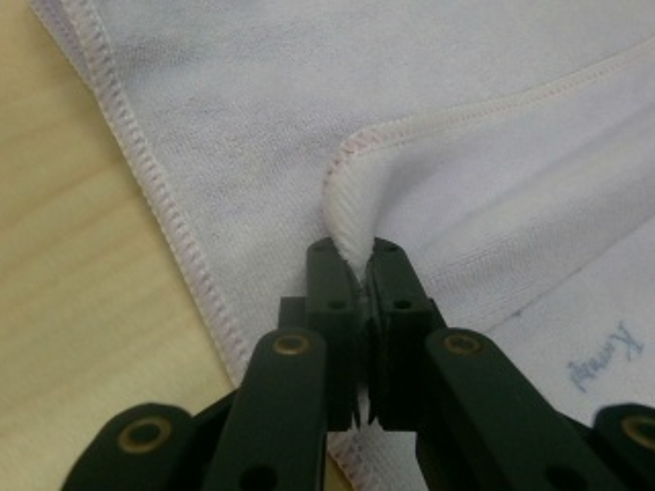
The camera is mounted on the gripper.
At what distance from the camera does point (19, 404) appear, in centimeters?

Estimated at 9.1 centimeters.

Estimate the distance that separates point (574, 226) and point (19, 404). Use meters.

~0.159 meters

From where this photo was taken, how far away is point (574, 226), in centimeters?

Roughly 14.5 centimeters.

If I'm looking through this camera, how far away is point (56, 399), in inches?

I'd say 3.7 inches.

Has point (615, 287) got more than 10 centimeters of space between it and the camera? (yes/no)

Yes

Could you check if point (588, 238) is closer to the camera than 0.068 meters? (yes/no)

No

